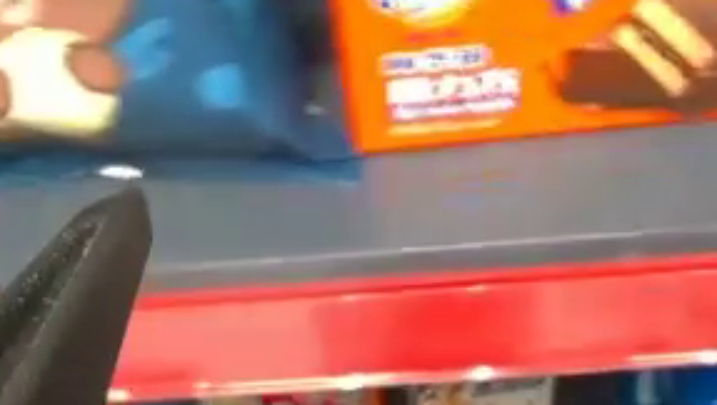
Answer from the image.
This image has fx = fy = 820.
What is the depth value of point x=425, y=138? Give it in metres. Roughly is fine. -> That's 0.32 m.
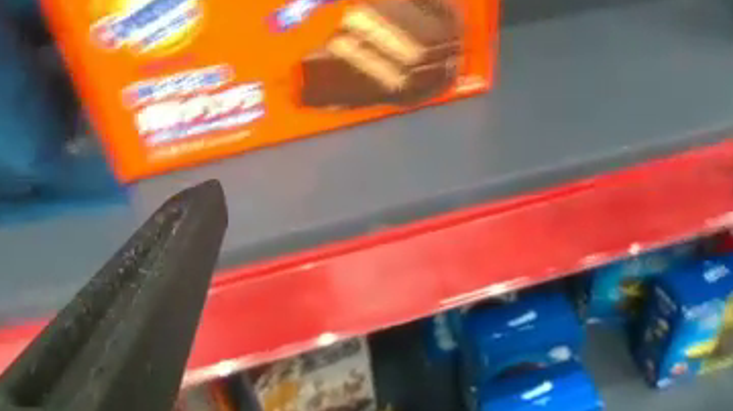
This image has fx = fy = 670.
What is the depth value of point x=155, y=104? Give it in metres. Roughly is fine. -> That's 0.28 m.
